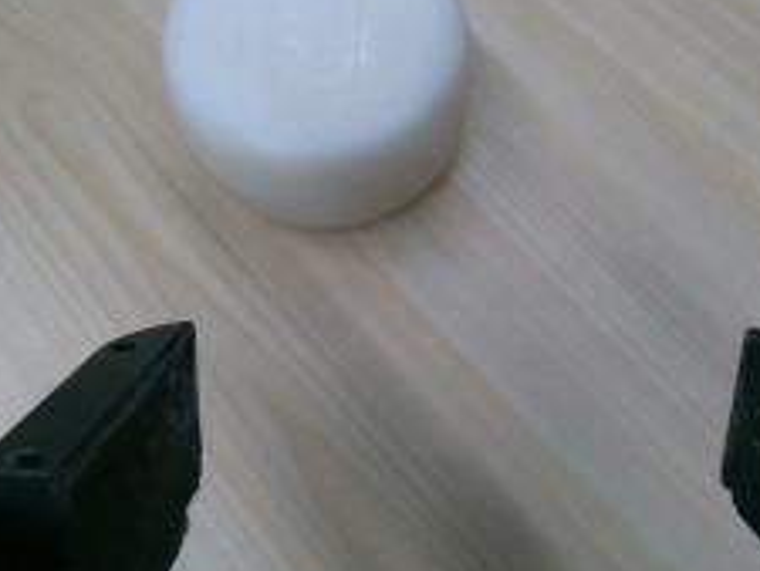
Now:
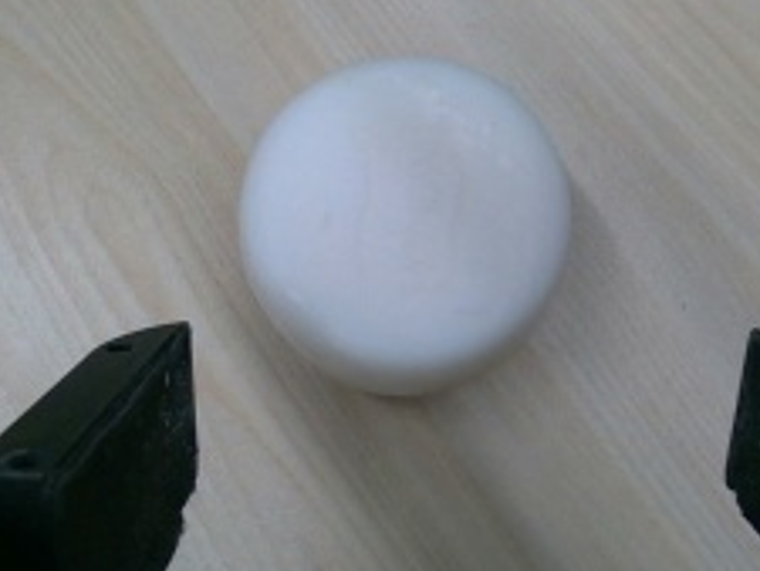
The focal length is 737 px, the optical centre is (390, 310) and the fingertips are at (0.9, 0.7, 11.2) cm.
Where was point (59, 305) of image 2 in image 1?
[11, 208]
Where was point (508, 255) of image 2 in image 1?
[409, 53]
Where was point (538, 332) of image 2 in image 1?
[463, 171]
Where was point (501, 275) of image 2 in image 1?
[405, 70]
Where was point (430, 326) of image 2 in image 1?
[342, 121]
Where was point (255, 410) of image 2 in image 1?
[199, 271]
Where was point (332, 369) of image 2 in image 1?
[257, 192]
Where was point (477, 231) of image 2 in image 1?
[378, 36]
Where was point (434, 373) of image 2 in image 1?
[351, 168]
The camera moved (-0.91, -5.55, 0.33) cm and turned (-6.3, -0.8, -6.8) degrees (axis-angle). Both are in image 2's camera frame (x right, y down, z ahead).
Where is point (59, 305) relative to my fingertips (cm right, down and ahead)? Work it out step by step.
Match in image 1: (11, 208)
Lens distortion: small
Corrected for the turn = (11, 208) rotated by (6.3, 0.8, 6.8) degrees = (34, 80)
Disparity in y = 80 - 305 = -225 px
Pixels from centre = 80 - 310 = -230 px
Depth = (focal length * move down - pixels from centre * move ahead) / disparity = (737 * (-5.55) - (-230) * 0.33) / (-225) = (-4090.35 - (-75.9)) / (-225) = -4014.45 / (-225) = 17.8 cm
Right of the camera = (x - centre x) * depth / focal length = (59 - 390) * 17.8 / 737 = -8.0 cm
Down from the camera = (y - centre y) * depth / focal length = (305 - 310) * 17.8 / 737 = -0.1 cm
From the fingertips = (right, down, depth) - fingertips = (-8.0, -0.1, 17.8) - (0.9, 0.7, 11.2) = (-8.9, -0.8, 6.6) cm
Would closing now pinch that exact spot? no
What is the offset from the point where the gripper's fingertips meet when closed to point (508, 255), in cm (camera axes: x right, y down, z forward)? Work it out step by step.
Match in image 1: (409, 53)
Lens distortion: small
Corrected for the turn = (409, 53) rotated by (6.3, 0.8, 6.8) degrees = (457, -37)
Disparity in y = -37 - 255 = -292 px
Pixels from centre = -37 - 310 = -347 px
Depth = (focal length * move down - pixels from centre * move ahead) / disparity = (737 * (-5.55) - (-347) * 0.33) / (-292) = (-4090.35 - (-114.51)) / (-292) = -3975.84 / (-292) = 13.6 cm
Right of the camera = (x - centre x) * depth / focal length = (508 - 390) * 13.6 / 737 = 2.2 cm
Down from the camera = (y - centre y) * depth / focal length = (255 - 310) * 13.6 / 737 = -1.0 cm
From the fingertips = (right, down, depth) - fingertips = (2.2, -1.0, 13.6) - (0.9, 0.7, 11.2) = (1.3, -1.7, 2.4) cm
Would closing now pinch that exact spot? no
